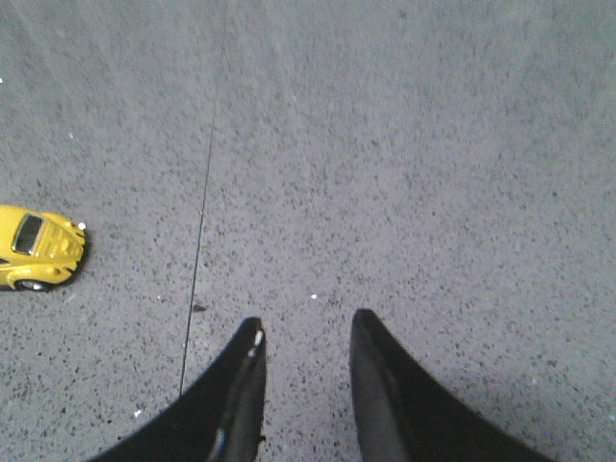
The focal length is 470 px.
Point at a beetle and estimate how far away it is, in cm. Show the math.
Position in the image: (41, 243)
Endpoints: (42, 212), (42, 291)
Size in the image = 291 - 212 = 79 px
Real size ≈ 4.8 cm
Distance = focal length · real size / size in the image = 470 · 4.8 / 79 = 28.6 cm
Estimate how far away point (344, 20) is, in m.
0.446
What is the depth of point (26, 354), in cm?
26.8
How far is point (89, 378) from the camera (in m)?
0.258
